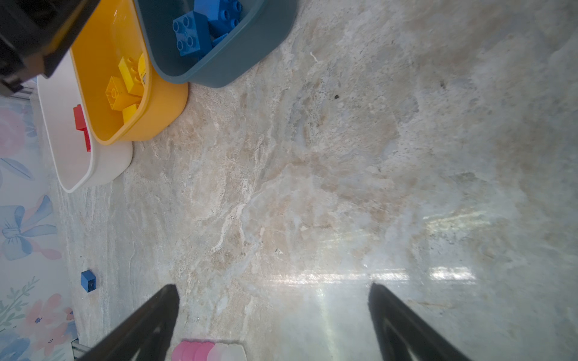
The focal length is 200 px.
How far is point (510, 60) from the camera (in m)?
0.136
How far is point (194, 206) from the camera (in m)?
0.298
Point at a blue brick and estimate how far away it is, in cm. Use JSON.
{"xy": [189, 25], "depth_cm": 20.7}
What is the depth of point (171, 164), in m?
0.316
